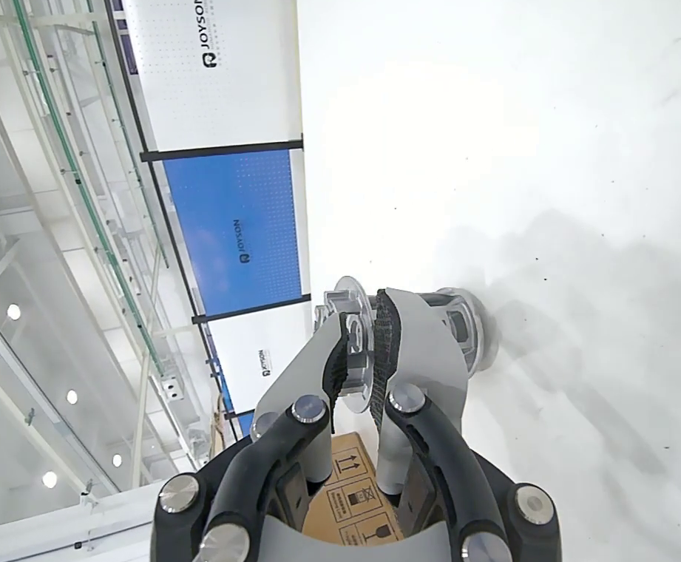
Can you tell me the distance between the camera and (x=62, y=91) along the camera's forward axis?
11.812 ft

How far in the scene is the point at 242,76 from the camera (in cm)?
251.7

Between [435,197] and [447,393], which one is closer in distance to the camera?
[447,393]

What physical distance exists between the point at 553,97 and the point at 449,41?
0.060 m

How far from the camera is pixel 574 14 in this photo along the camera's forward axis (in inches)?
3.28

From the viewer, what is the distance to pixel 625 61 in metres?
0.073

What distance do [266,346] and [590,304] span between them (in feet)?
12.364

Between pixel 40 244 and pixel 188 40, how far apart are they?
327.7 centimetres

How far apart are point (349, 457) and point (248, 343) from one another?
3449 millimetres

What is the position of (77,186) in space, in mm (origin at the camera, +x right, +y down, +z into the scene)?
(-2904, -1031, 4003)

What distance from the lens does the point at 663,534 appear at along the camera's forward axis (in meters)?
0.075

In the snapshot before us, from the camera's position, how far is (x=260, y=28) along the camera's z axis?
2.418 meters

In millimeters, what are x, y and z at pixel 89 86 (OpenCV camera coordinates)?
(-2509, -1927, 3619)

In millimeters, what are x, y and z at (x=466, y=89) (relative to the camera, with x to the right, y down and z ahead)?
(46, -71, 130)

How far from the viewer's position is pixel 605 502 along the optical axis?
9.3cm

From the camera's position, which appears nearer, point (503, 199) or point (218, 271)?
point (503, 199)

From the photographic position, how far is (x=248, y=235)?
10.040 feet

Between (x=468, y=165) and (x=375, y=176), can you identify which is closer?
(x=468, y=165)

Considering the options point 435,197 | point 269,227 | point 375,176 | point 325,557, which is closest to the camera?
point 325,557

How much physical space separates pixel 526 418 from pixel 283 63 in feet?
9.654

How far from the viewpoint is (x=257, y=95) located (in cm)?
260.0

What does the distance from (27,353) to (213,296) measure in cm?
252.5

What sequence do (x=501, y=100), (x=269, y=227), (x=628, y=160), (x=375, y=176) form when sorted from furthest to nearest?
(x=269, y=227)
(x=375, y=176)
(x=501, y=100)
(x=628, y=160)
